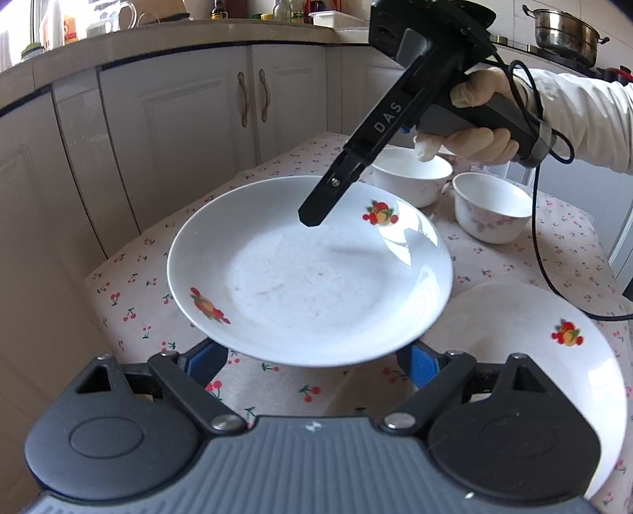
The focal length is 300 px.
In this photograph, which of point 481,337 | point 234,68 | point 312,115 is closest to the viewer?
point 481,337

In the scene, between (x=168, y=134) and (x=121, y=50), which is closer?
(x=121, y=50)

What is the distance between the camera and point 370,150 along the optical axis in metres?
0.15

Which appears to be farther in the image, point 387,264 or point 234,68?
point 234,68

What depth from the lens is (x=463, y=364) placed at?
0.276ft

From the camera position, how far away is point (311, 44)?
0.71 m

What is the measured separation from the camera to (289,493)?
0.04 m

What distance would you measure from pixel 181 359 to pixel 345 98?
0.99 meters

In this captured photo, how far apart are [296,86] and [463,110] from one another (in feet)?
2.36

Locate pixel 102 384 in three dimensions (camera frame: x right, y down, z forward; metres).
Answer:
(-0.070, 0.039, 0.073)

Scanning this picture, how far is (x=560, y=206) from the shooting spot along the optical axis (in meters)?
0.37

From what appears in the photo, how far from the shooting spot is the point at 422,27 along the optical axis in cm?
13.4

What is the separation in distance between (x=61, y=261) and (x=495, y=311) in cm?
60.0

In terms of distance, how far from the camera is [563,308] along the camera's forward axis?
175 millimetres

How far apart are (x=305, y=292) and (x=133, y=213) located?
47.2 centimetres

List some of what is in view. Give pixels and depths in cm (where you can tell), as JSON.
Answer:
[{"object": "steel pot", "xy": [565, 28]}, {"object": "cluttered worktop", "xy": [197, 40], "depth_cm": 38.9}]

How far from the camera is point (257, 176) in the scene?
16.64 inches

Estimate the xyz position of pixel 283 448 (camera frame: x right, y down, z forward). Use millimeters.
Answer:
(-6, 36, 51)
